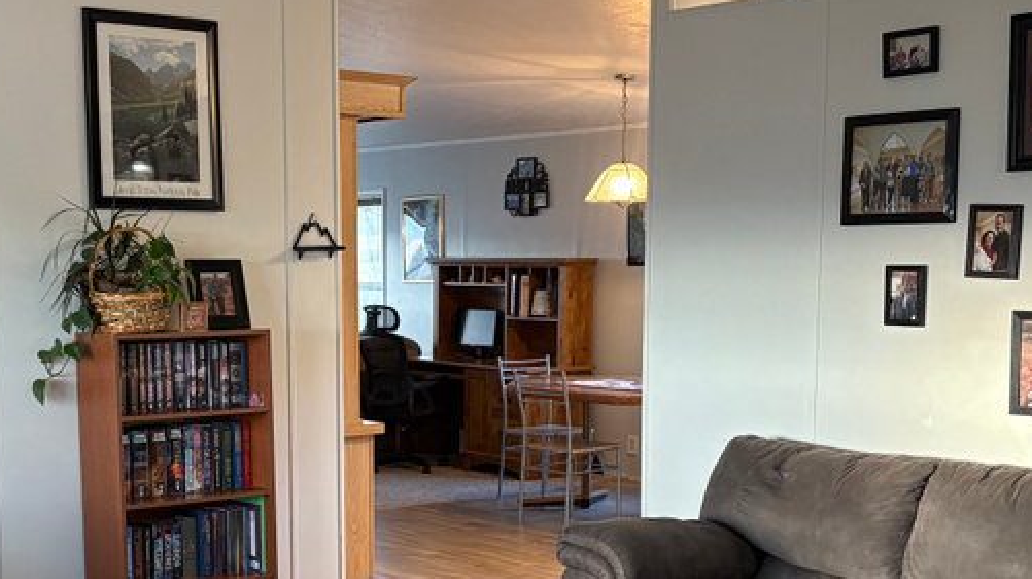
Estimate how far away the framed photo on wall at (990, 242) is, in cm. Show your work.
Opposite edges: (992, 204), (992, 279)
Real span ≈ 21.7 cm
Span in pixels = 279 − 204 = 75 px
Focal length ≈ 1460 px
Depth = focal length × real span ÷ span in pixels = 1460 × 21.7 ÷ 75 = 422.4 cm
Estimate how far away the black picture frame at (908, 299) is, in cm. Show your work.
Opposite edges: (905, 264), (905, 327)
Real span ≈ 19.1 cm
Span in pixels = 327 − 264 = 63 px
Depth = focal length × real span ÷ span in pixels = 1460 × 19.1 ÷ 63 = 442.6 cm
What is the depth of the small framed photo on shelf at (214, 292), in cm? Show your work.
Opposite edges: (217, 258), (217, 330)
Real span ≈ 26.3 cm
Span in pixels = 330 − 258 = 72 px
Depth = focal length × real span ÷ span in pixels = 1460 × 26.3 ÷ 72 = 533.3 cm
